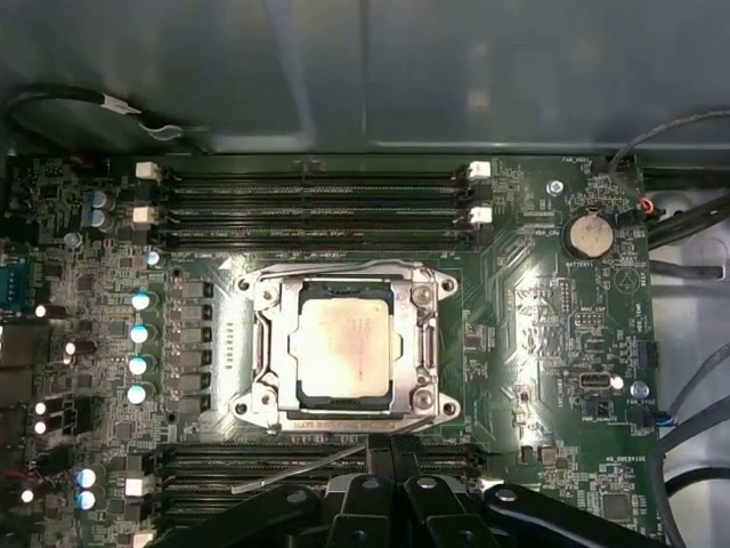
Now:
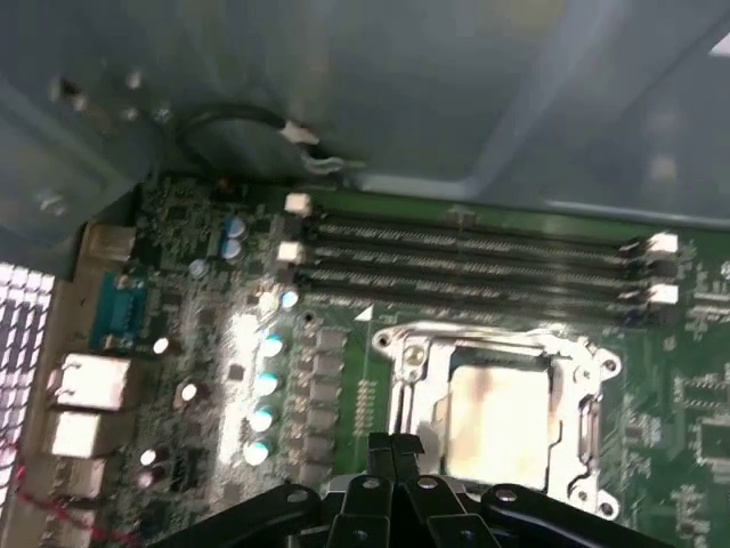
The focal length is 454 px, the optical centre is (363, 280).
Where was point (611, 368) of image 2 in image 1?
[449, 287]
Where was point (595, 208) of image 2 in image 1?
[425, 144]
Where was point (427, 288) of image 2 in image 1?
[279, 234]
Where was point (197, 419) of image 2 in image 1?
[88, 372]
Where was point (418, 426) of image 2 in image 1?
[276, 355]
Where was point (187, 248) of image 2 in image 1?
[61, 222]
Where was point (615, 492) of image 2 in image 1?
[457, 394]
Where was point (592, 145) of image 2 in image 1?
[371, 87]
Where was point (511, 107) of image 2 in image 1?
[278, 61]
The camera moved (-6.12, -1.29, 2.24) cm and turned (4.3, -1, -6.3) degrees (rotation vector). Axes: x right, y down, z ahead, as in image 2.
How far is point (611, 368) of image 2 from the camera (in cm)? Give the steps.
Same point in image 1: (449, 287)
Lens distortion: small
Corrected for the turn = (449, 287) rotated by (-4.3, 1, 6.3) degrees = (454, 331)
Disparity in x = 454 - 611 = -157 px
Pixels from centre = 454 - 363 = 91 px
Depth = (focal length * move right - pixels from centre * move ahead) / disparity = (454 * (-6.12) - 91 * 2.24) / (-157) = (-2778.48 - 203.84) / (-157) = -2982.32 / (-157) = 19.0 cm
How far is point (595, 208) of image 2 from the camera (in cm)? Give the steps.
Same point in image 1: (425, 144)
Lens distortion: small
Corrected for the turn = (425, 144) rotated by (-4.3, 1, 6.3) degrees = (444, 188)
Disparity in x = 444 - 595 = -151 px
Pixels from centre = 444 - 363 = 81 px
Depth = (focal length * move right - pixels from centre * move ahead) / disparity = (454 * (-6.12) - 81 * 2.24) / (-151) = (-2778.48 - 181.44) / (-151) = -2959.92 / (-151) = 19.6 cm
